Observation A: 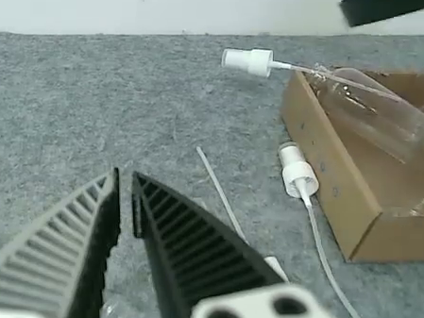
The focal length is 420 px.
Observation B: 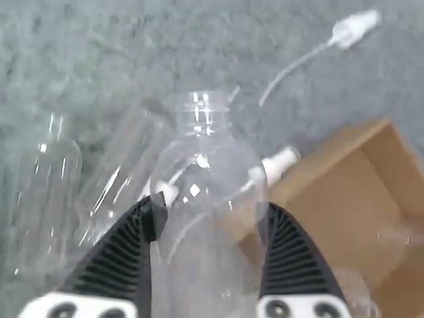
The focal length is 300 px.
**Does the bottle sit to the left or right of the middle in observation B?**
Left.

